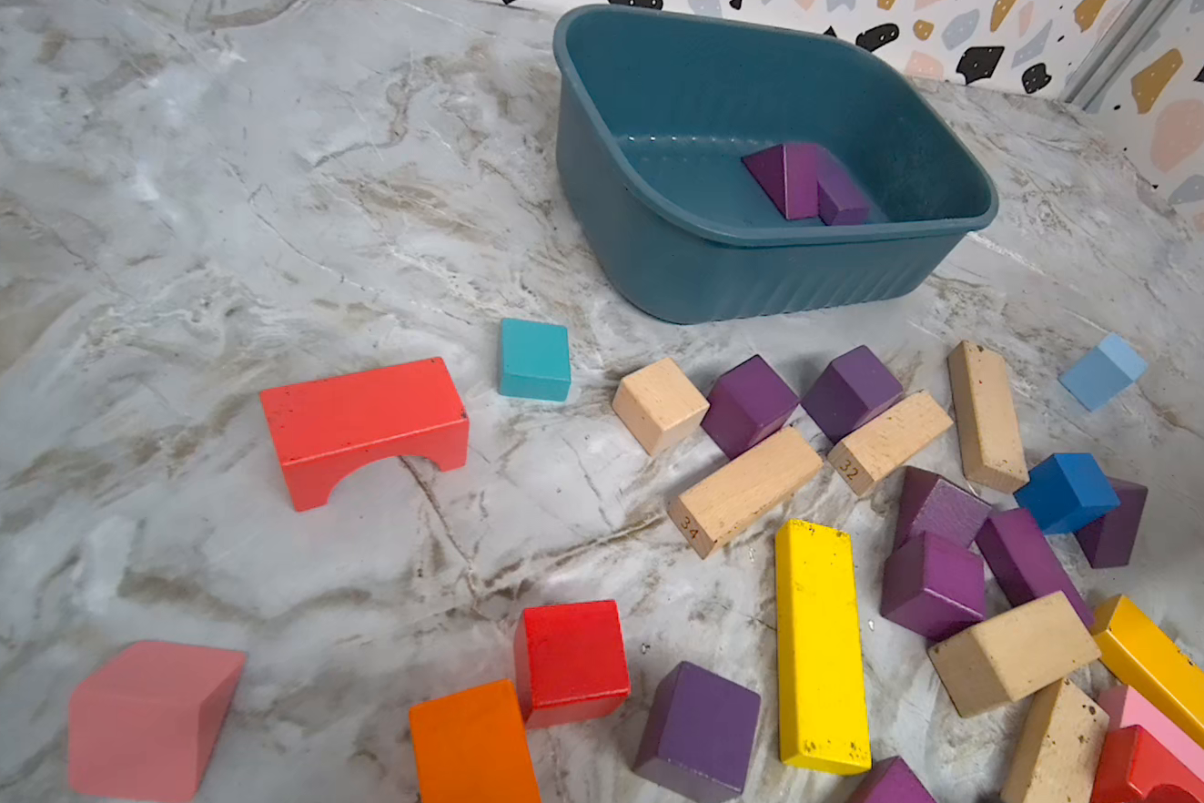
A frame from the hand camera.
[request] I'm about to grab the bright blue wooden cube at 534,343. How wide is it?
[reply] 2.7 centimeters
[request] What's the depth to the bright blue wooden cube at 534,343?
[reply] 25.3 centimeters
